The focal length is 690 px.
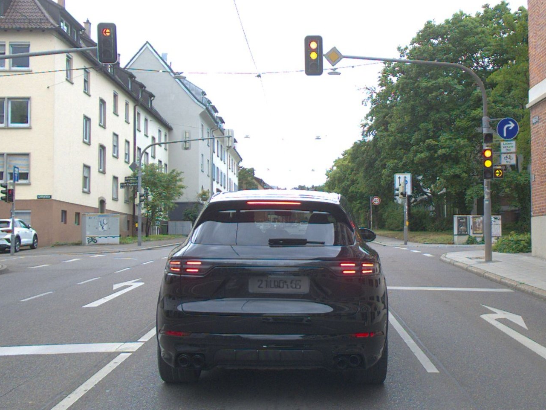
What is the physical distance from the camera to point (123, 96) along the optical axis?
171ft

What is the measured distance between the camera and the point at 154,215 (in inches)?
2122

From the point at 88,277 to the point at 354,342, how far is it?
13.3 metres

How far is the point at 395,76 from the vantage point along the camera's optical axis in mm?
45751

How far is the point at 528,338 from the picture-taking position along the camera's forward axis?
26.8ft

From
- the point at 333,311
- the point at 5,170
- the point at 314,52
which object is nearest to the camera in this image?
the point at 333,311

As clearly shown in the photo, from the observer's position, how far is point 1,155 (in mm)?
38048

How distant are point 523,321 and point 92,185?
3808 centimetres

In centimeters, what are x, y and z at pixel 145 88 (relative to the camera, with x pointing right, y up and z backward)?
(-1107, 970, -6131)

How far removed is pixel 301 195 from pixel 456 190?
36153mm

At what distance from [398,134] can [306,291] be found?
1566 inches

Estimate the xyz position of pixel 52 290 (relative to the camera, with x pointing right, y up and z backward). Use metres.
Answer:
(-4.48, -1.66, -14.44)

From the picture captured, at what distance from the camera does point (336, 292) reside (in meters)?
5.35

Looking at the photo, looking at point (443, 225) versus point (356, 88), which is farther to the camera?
point (356, 88)

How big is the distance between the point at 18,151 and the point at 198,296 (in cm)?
3530

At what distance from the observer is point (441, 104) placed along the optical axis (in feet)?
142

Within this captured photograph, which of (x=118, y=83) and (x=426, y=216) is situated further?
(x=426, y=216)

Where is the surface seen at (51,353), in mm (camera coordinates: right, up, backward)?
(-2381, -1522, -7640)

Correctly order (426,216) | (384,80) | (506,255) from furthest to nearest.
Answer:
(426,216) → (384,80) → (506,255)

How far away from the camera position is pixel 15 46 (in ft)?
126

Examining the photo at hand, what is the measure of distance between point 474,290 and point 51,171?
29.3m

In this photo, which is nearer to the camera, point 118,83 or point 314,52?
point 314,52

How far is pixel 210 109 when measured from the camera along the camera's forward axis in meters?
80.5
